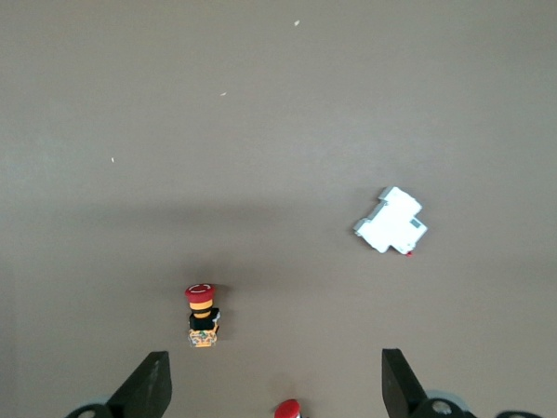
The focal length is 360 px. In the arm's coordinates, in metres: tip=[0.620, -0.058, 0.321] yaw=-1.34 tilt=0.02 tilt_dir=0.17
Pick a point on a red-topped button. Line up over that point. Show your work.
Red-topped button: pixel (285, 413)
Going straight down, the gripper lands at: (289, 245)
Offset right in the image ~ -0.007 m
Offset up in the image ~ -0.230 m
Image right, in the arm's axes = (cos(yaw), sin(yaw)) = (cos(-1.34), sin(-1.34)) = (0.229, -0.973)
Image up, in the arm's axes = (-sin(yaw), cos(yaw)) = (0.973, 0.229)
Move = offset right * image right + offset up * image up = -0.007 * (0.229, -0.973) + (-0.230) * (0.973, 0.229) = (-0.225, -0.046) m
Target = tip + move = (0.620, -0.058) + (-0.225, -0.046) = (0.395, -0.104) m
Length of the move = sqrt((-0.225)**2 + (-0.046)**2) = 0.230 m
Lined up before moving (within 0.02 m)? 0.230 >= 0.02, so no
